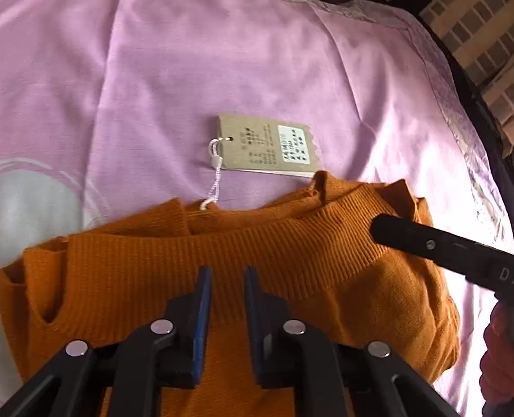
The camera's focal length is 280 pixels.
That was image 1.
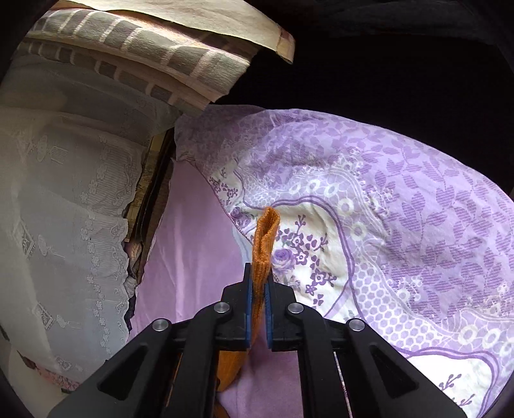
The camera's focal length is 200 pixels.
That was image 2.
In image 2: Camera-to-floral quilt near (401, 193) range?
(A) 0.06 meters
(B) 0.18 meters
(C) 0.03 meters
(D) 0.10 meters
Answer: (D)
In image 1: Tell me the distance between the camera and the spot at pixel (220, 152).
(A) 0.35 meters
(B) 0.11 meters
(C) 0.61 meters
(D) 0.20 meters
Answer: (D)
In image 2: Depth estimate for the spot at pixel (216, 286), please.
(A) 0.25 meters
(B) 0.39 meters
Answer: (A)
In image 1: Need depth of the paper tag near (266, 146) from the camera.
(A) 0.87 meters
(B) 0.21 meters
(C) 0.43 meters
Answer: (B)
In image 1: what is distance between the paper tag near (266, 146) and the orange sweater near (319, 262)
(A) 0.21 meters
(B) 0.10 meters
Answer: (B)
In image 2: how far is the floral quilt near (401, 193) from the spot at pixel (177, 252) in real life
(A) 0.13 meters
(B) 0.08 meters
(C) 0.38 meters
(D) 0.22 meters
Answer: (C)
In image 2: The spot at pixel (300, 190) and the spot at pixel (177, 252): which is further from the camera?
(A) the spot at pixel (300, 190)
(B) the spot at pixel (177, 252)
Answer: (B)
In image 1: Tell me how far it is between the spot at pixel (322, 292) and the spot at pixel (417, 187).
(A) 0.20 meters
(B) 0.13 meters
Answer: (A)
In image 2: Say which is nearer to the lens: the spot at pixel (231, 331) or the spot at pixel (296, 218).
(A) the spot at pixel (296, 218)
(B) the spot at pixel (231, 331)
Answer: (B)
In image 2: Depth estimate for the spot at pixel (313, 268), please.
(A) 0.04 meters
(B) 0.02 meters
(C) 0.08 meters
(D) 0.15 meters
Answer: (D)
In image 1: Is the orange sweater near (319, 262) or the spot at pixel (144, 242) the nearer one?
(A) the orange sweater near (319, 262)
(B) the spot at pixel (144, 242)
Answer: (B)
